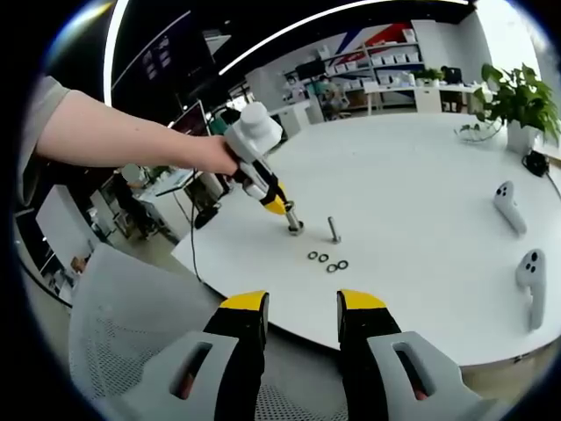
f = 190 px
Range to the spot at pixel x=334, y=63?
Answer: 153.1 inches
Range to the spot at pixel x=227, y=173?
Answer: 11.4 inches
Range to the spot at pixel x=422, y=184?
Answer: 13.8 inches
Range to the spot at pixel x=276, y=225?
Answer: 18.3 inches
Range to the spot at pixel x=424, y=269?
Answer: 8.4 inches
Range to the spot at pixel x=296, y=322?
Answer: 9.8 inches
